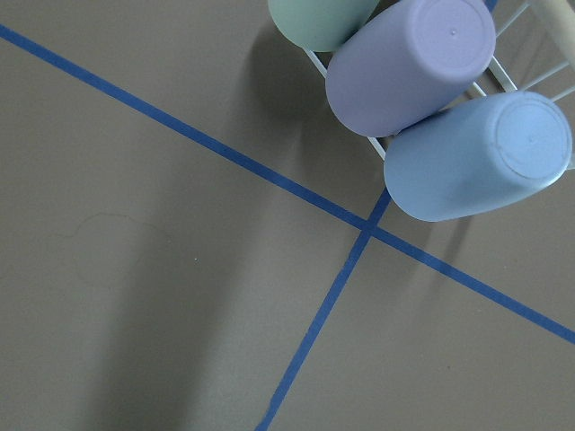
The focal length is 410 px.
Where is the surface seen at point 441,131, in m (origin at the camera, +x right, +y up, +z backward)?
(0.093, 0.050, -0.250)

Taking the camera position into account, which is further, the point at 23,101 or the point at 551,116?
the point at 23,101

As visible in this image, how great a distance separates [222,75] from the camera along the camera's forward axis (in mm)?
369

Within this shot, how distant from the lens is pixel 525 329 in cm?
38.1

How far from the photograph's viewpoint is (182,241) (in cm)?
37.0

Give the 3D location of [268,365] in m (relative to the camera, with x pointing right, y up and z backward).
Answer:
(-0.018, -0.137, -0.374)

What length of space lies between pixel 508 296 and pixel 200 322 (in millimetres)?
282

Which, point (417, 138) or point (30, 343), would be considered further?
point (30, 343)

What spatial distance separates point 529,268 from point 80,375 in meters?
0.418

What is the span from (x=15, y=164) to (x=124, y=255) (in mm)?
124

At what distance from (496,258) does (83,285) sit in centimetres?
37.4

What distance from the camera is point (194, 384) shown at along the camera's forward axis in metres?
0.372

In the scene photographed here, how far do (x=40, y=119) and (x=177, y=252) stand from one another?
16.7cm

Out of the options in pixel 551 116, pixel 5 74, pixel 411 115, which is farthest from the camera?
pixel 5 74

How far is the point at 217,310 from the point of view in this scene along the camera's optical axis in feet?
1.220

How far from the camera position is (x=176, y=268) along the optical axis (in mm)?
370

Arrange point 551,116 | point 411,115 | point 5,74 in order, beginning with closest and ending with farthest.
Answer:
point 551,116 → point 411,115 → point 5,74

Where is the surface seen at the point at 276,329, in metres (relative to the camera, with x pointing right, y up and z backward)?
(-0.010, -0.104, -0.374)

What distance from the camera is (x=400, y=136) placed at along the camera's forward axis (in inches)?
11.83

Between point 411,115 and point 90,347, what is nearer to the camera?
point 411,115

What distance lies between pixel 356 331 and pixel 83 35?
1.178 ft

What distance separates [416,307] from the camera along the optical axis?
378 millimetres

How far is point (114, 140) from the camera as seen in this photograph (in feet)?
1.202
